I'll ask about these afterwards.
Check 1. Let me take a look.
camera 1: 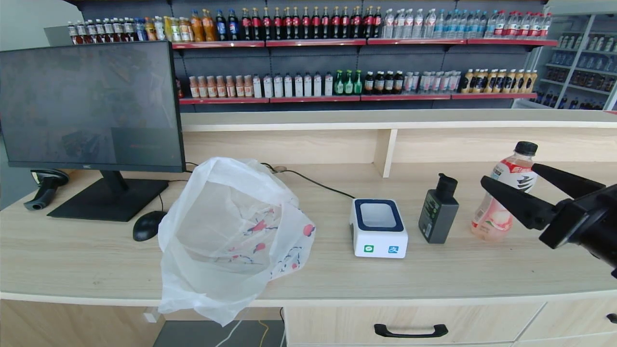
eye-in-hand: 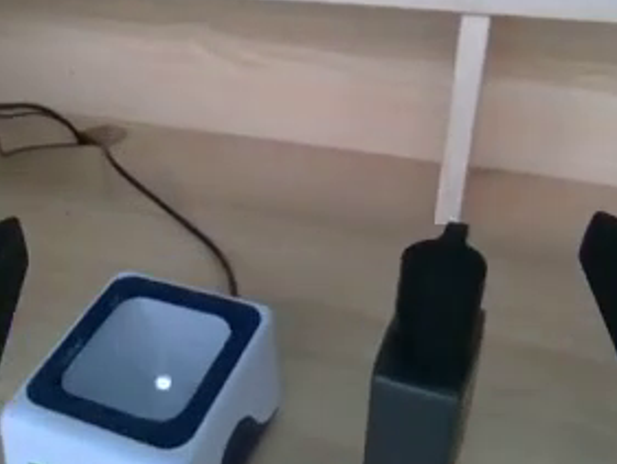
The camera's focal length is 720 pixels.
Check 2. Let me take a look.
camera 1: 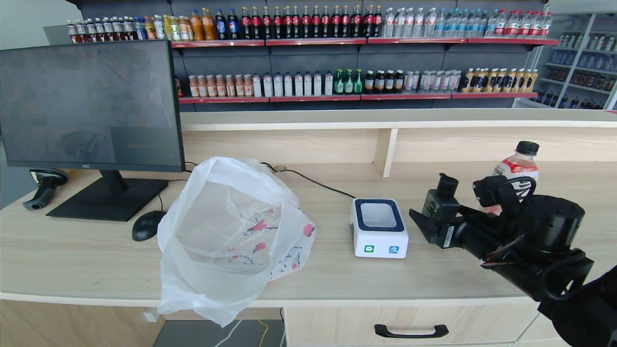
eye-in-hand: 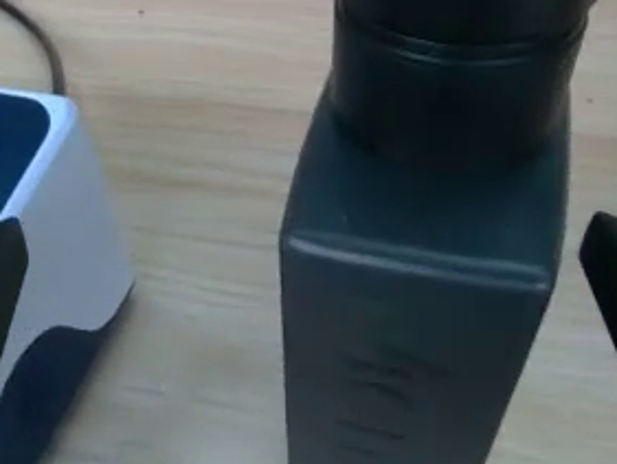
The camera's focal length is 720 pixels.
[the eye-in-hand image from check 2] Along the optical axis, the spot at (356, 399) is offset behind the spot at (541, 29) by 1.1 in.
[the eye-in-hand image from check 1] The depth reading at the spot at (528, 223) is 22.3 in.
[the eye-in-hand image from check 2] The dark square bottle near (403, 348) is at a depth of 3.8 in.
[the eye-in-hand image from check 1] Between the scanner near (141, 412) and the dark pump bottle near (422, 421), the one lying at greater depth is the scanner.
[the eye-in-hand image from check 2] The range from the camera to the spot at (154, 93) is 11.7 in.
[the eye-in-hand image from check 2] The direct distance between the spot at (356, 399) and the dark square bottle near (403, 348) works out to 0.6 in.
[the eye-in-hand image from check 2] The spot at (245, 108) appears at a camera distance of 11.4 in.
